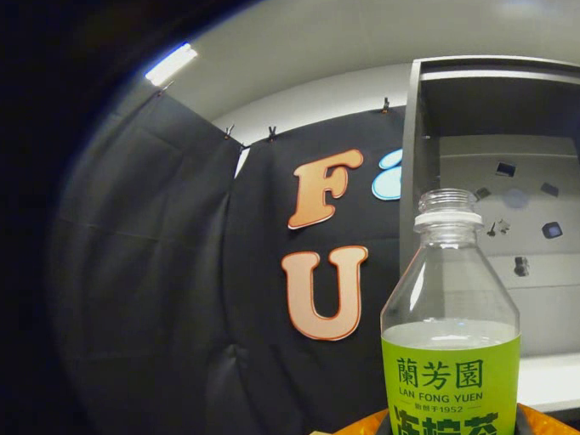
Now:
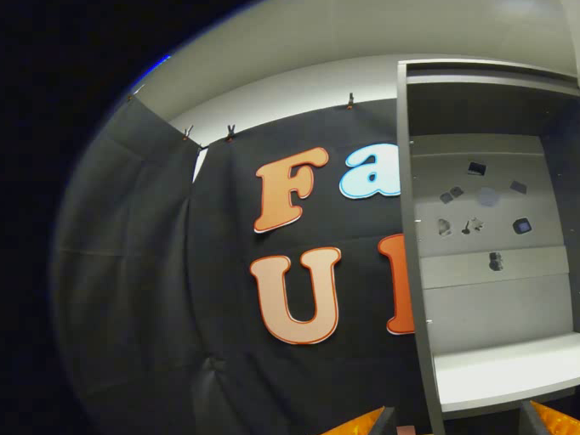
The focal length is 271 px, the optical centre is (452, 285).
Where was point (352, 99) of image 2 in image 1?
[387, 104]
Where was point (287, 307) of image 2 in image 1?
[312, 303]
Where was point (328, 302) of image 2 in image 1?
[352, 300]
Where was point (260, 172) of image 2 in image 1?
[298, 172]
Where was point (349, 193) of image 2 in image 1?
[381, 194]
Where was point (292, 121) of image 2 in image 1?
[330, 124]
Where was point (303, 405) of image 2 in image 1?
[317, 400]
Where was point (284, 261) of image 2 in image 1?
[314, 257]
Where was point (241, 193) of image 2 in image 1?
[278, 190]
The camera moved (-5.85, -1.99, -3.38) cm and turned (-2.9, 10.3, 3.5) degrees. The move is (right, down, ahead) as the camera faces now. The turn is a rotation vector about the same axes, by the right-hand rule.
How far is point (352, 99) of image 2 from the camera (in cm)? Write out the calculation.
Same point in image 1: (387, 104)
Lens distortion: too large to triangulate
Estimated depth ≈ 75.4 cm
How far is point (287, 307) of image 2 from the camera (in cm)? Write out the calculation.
Same point in image 1: (312, 303)
Lens distortion: too large to triangulate
Estimated depth ≈ 68.5 cm
